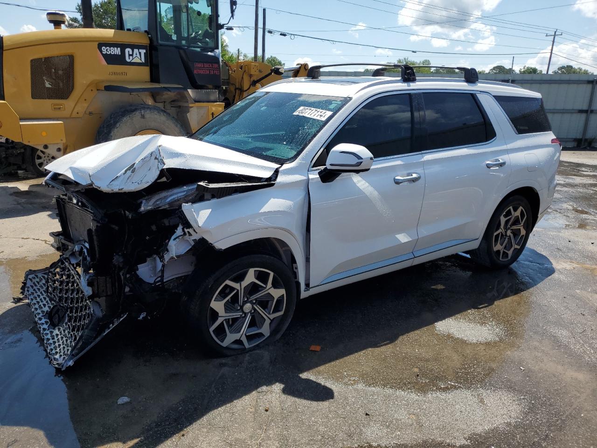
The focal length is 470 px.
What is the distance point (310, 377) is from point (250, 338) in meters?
0.54

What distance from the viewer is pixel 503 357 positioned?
12.0 ft

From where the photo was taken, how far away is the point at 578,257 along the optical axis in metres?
5.82

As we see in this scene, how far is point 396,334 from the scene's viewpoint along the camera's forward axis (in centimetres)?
389

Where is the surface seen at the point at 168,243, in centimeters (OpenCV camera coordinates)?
(-84, 12, 304)

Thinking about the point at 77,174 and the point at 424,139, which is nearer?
the point at 77,174

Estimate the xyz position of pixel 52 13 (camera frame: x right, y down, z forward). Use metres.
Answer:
(-4.05, -3.47, 7.77)

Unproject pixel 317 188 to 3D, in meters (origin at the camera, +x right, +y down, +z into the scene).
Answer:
(0.14, -0.26, 3.42)

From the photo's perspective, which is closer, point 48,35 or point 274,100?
point 274,100

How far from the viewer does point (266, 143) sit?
372 centimetres

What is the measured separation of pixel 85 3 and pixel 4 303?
7.32 meters

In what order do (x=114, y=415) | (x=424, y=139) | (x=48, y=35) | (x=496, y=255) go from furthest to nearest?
(x=48, y=35)
(x=496, y=255)
(x=424, y=139)
(x=114, y=415)

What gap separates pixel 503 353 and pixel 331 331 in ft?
4.44

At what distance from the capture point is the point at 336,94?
151 inches

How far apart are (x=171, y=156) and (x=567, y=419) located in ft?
10.0

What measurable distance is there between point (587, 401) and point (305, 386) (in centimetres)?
191

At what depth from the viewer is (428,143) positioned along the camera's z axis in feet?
13.6

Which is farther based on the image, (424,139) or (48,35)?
(48,35)

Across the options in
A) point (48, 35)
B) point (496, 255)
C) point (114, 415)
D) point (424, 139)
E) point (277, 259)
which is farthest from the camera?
point (48, 35)

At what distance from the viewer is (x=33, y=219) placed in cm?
652

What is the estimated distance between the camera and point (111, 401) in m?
2.96

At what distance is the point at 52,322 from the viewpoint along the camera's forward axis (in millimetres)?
3457

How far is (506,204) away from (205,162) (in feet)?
10.6
